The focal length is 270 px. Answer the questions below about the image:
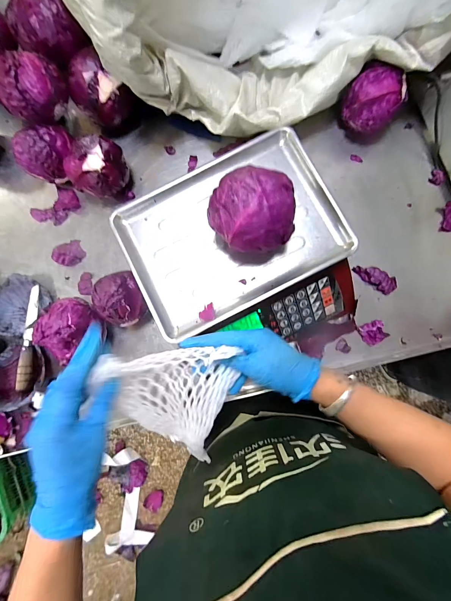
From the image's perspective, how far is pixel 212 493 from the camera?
302 millimetres

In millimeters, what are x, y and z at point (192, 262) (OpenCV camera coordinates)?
(-54, -62, 448)

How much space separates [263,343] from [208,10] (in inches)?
24.89

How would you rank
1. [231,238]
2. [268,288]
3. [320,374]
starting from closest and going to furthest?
[320,374] < [231,238] < [268,288]

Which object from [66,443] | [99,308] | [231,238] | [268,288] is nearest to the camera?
[66,443]

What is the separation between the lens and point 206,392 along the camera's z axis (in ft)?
1.10

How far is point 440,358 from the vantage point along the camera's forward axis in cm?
80.7

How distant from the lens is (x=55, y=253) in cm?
56.6

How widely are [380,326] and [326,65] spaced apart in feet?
1.57

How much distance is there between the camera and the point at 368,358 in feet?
1.68

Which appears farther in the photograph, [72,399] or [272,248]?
[272,248]

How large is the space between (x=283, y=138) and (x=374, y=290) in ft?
1.07

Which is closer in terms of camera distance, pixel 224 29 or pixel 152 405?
pixel 152 405

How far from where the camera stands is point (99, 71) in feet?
1.66

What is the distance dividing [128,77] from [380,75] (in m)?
0.43

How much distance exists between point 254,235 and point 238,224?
26mm

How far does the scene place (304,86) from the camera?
1.650 ft

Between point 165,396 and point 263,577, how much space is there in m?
0.18

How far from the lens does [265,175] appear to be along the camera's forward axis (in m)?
0.34

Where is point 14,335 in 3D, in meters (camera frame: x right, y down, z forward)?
(-0.412, 0.069, 0.538)

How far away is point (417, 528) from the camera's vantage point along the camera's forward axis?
0.638 feet

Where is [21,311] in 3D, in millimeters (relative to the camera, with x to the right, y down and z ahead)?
(-417, 23, 562)

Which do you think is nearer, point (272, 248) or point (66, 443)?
point (66, 443)
